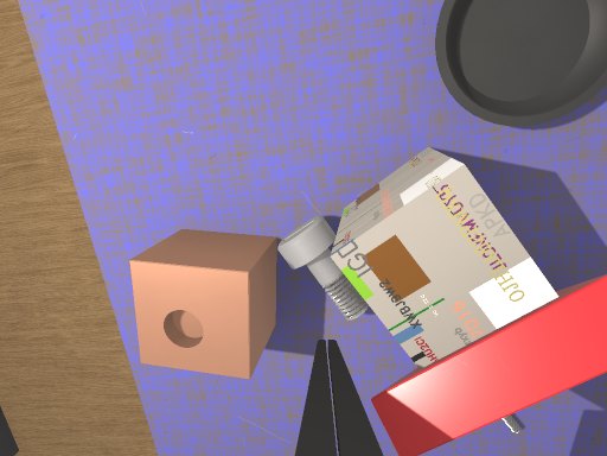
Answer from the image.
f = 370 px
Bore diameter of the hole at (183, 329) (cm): 2.1
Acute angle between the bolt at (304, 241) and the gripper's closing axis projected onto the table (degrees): 54
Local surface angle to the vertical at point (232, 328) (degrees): 90
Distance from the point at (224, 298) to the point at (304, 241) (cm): 4.8
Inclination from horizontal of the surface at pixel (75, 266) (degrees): 0
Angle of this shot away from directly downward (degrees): 19
